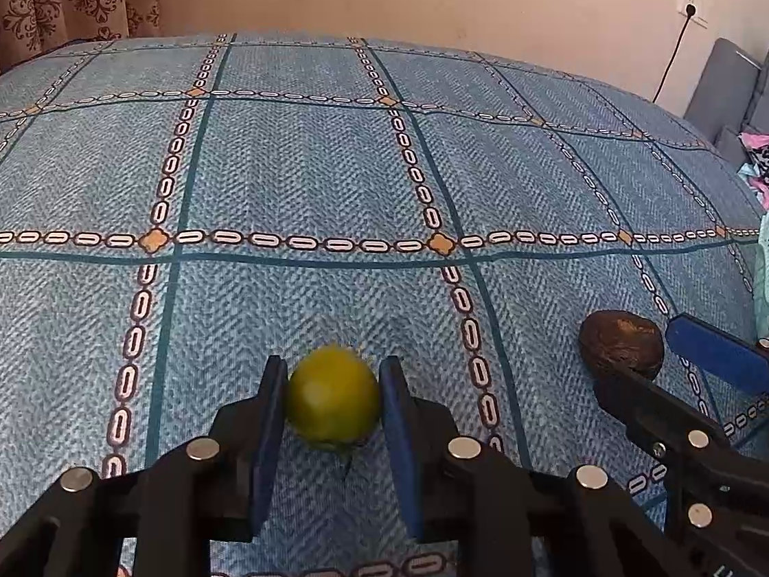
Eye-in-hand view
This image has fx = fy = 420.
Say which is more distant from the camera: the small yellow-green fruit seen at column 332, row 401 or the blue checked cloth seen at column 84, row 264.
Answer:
The blue checked cloth
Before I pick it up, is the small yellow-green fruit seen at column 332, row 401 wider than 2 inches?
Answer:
No
